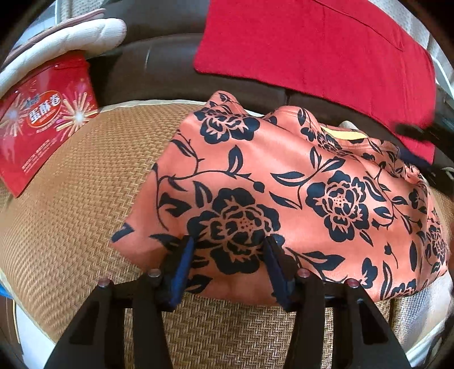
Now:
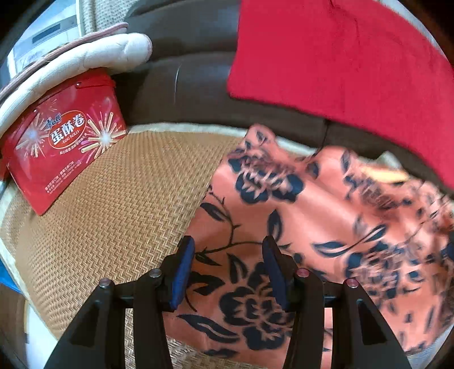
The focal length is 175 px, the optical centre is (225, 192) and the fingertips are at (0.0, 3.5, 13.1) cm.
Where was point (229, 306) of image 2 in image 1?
[196, 230]
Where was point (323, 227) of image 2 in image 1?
[280, 160]
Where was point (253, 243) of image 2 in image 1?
[216, 171]
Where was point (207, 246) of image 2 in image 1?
[176, 173]
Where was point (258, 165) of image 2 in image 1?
[220, 115]
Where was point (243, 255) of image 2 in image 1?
[207, 181]
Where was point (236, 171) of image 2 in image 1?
[201, 119]
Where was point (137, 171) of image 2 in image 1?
[110, 138]
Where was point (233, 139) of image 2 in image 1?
[198, 106]
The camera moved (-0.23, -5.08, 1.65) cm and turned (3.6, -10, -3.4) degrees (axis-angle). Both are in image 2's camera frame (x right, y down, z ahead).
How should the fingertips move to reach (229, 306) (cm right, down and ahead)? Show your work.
In image 1: (196, 230)
Lens distortion: too large to triangulate
Estimated depth ≈ 11.4 cm
Right of the camera ≈ 0.3 cm
Down from the camera ≈ 8.7 cm
Offset = (right, down, depth) - fingertips = (0.3, 8.7, 11.4) - (0.0, 3.5, 13.1) = (0.3, 5.2, -1.7) cm
Between the fingers? no
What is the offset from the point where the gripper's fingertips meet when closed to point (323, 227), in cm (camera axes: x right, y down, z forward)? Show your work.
In image 1: (280, 160)
Lens distortion: too large to triangulate
Estimated depth ≈ 14.1 cm
Right of the camera ≈ 9.0 cm
Down from the camera ≈ 3.2 cm
Offset = (right, down, depth) - fingertips = (9.0, 3.2, 14.1) - (0.0, 3.5, 13.1) = (9.0, -0.3, 1.0) cm
Between the fingers? no
